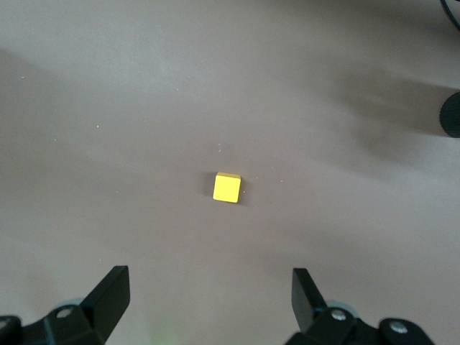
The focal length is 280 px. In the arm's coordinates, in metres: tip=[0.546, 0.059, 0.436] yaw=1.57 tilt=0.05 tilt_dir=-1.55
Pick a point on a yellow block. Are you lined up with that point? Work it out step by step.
Yellow block: at (226, 187)
Where the gripper would land: (235, 180)
Offset right in the image: about -0.019 m
Offset up in the image: about -0.013 m
Image right, in the arm's axes = (cos(yaw), sin(yaw)) = (cos(1.57), sin(1.57)) = (0.001, 1.000)
Image up, in the arm's axes = (-sin(yaw), cos(yaw)) = (-1.000, 0.001)
Move = offset right * image right + offset up * image up = -0.019 * (0.001, 1.000) + (-0.013) * (-1.000, 0.001) = (0.013, -0.019) m
Target = tip + move = (0.546, 0.059) + (0.013, -0.019) = (0.559, 0.040) m
Distance to move = sqrt(0.013^2 + (-0.019)^2) = 0.023 m
Lined up (within 0.02 m)? 0.023 >= 0.02, so no
